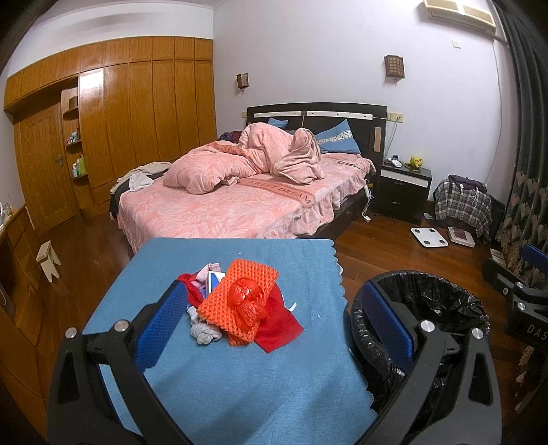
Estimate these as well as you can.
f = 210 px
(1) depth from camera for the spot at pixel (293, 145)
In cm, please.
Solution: 120.4
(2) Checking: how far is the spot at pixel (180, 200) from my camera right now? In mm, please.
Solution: 1052
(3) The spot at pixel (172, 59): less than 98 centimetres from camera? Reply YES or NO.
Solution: NO
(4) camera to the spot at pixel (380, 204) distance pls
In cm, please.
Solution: 179.3
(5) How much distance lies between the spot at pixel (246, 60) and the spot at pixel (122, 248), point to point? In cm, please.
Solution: 300.9
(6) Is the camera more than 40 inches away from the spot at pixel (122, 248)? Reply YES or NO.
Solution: YES
